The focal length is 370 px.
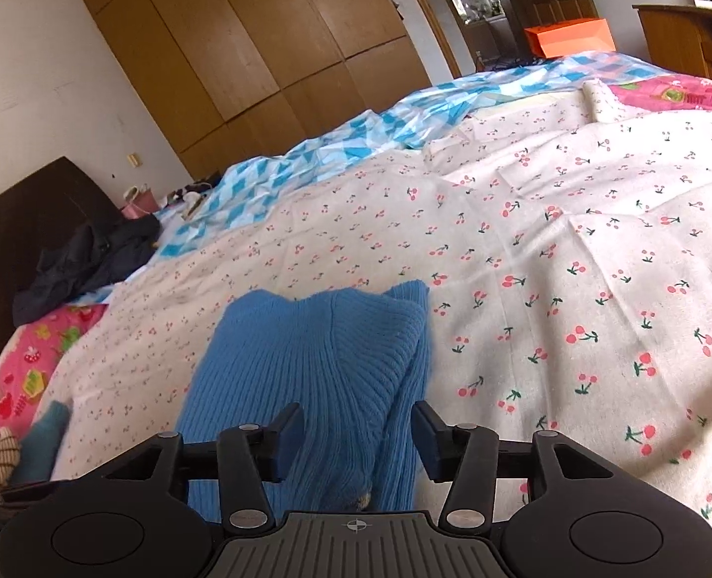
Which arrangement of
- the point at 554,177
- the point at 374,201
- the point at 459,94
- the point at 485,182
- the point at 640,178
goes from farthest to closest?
the point at 459,94
the point at 374,201
the point at 485,182
the point at 554,177
the point at 640,178

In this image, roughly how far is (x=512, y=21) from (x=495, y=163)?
390.1 cm

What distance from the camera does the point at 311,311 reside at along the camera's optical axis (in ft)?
0.91

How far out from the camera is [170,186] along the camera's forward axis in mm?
2086

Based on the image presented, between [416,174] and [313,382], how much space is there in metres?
0.31

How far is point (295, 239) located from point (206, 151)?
2.13 meters

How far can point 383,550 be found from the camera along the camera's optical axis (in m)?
0.05

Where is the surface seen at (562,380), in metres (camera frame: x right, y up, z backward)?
(0.107, -0.046, -0.167)

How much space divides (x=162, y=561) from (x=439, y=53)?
285.8 cm

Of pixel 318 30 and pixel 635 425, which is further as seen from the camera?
pixel 318 30

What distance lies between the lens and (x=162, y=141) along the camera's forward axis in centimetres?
210.7

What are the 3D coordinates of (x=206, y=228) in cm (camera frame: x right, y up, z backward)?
(-35.8, 14.9, -83.4)

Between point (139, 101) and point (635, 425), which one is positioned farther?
point (139, 101)

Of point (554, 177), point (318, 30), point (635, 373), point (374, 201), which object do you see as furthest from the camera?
point (318, 30)

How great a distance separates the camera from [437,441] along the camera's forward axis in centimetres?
9.0

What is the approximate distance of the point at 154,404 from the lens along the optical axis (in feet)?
1.15

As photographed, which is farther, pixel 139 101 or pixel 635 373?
pixel 139 101

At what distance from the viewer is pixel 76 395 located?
0.46 meters

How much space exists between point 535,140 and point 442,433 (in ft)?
1.38

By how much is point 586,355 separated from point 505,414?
2.19 inches

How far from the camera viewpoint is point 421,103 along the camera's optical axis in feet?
2.88

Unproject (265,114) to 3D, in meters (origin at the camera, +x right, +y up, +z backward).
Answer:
(-0.558, 1.094, -2.078)

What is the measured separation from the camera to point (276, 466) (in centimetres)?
8.7
